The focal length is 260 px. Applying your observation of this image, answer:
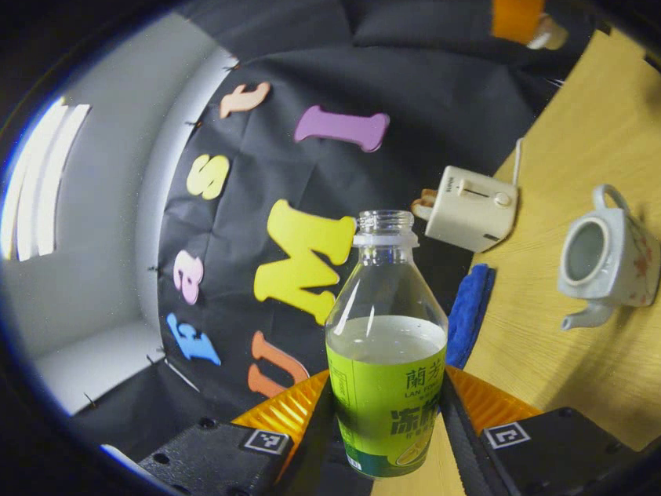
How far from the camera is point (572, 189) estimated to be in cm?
18.3

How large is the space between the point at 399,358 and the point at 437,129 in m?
0.700

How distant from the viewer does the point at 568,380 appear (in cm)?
9.9

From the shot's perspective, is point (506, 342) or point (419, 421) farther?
point (506, 342)

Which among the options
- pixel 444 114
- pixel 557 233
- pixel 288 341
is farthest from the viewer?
pixel 288 341

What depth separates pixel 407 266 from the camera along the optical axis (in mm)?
102

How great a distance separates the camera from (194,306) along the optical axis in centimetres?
91.4

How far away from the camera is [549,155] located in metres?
0.255

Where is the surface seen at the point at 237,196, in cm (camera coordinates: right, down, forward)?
(-32.1, -19.8, 80.2)

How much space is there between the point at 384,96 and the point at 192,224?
0.848m

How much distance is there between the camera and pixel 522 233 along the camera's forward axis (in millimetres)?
314

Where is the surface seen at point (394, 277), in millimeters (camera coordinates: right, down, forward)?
(26, 14, 100)

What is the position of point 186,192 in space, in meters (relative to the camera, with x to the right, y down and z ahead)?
(-0.610, -0.263, 0.896)

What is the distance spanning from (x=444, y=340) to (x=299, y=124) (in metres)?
0.821

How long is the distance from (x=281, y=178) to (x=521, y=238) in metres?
0.661

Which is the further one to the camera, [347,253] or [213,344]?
[213,344]

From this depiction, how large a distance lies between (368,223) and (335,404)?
10.6cm

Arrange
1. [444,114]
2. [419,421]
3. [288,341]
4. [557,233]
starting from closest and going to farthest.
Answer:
[419,421]
[557,233]
[444,114]
[288,341]

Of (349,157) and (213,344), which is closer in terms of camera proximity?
(349,157)

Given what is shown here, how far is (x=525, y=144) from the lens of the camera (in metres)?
0.369

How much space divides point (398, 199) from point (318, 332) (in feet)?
1.520

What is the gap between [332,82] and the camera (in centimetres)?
66.6

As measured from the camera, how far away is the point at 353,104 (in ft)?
2.200
